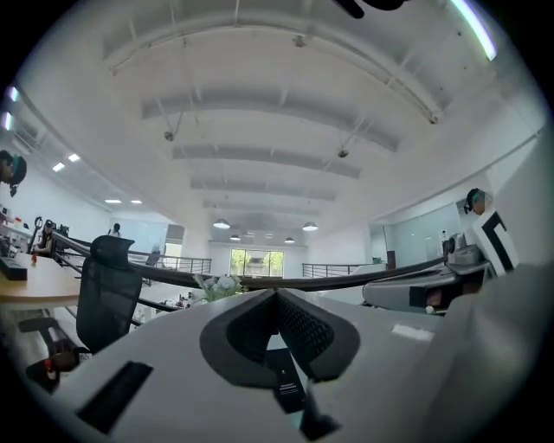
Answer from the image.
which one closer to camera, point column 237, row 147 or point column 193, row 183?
It's point column 237, row 147.

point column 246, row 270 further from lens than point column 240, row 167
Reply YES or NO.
YES

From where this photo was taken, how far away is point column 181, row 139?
About 8.4 feet.

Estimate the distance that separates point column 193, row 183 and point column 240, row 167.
Roughly 6.8 feet in a straight line.

